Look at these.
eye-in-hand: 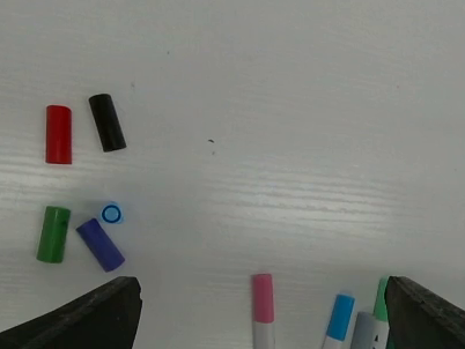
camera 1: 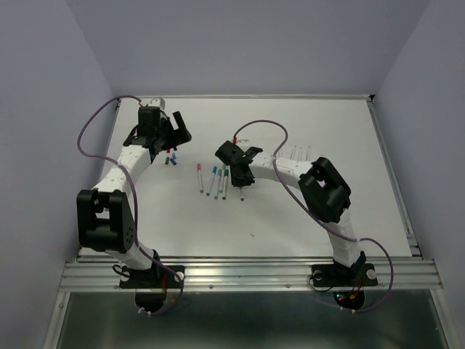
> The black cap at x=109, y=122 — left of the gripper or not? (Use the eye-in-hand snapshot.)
yes
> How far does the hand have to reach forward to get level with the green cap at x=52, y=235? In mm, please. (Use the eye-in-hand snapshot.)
69 mm
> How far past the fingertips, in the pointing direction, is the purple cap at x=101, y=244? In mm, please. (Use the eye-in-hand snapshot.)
72 mm
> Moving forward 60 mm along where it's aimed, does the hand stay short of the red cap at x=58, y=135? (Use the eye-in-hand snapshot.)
yes
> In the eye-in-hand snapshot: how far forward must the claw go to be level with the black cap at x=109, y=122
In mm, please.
122 mm
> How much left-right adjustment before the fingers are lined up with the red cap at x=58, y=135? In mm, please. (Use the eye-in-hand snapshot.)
111 mm to the left
